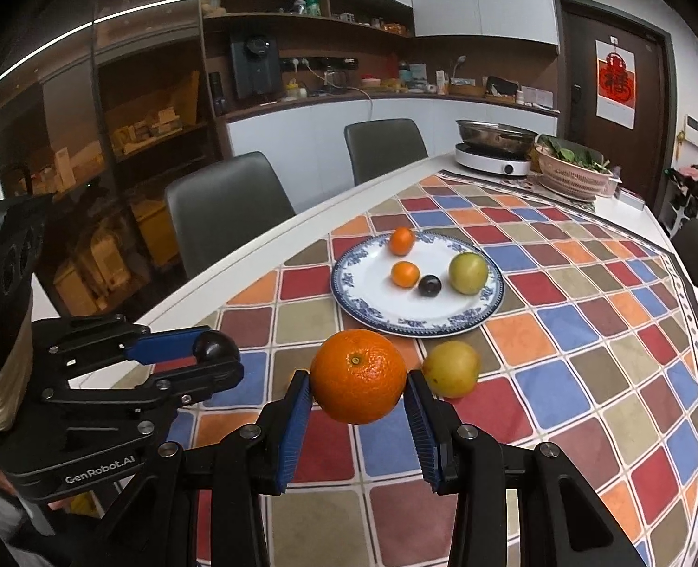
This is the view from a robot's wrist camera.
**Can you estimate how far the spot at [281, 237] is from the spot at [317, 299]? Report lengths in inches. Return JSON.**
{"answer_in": 7.9}

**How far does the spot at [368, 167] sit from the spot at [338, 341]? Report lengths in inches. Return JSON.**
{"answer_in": 36.0}

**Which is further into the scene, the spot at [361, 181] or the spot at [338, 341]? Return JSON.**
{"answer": "spot at [361, 181]"}

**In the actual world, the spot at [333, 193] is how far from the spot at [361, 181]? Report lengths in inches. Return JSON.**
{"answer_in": 16.9}

